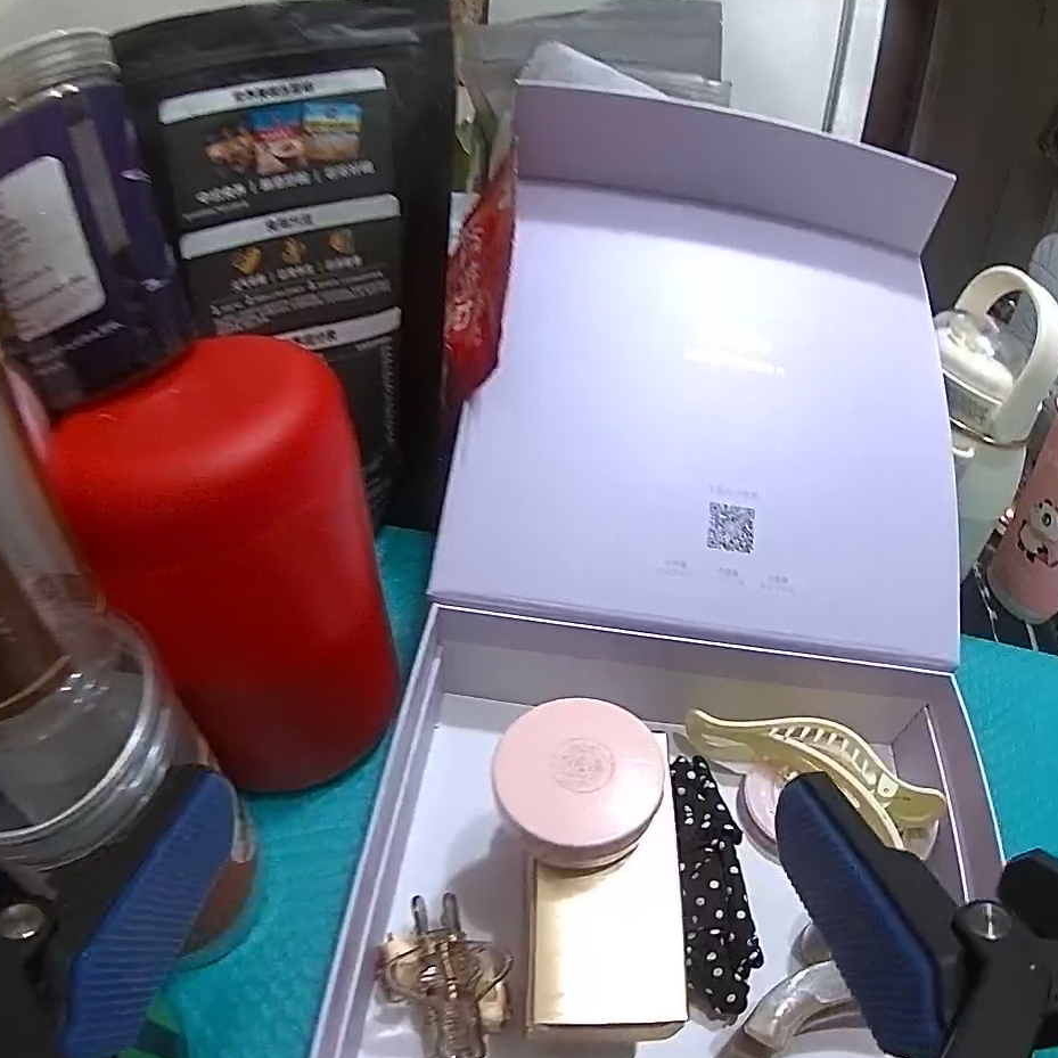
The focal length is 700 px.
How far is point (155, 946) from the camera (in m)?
0.080
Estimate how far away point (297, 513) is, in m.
0.192
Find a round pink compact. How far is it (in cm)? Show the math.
Location: (580, 772)
Edges: (505, 732), (646, 826)
Size in pixels = √((646 - 505)² + (826 - 732)²) = 169 px
Actual size ≈ 4.9 cm
Distance = focal length · actual size / size in pixels = 700 · 4.9 / 169 = 20.3 cm
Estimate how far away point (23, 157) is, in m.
0.141
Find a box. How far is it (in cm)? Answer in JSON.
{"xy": [700, 500], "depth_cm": 26.8}
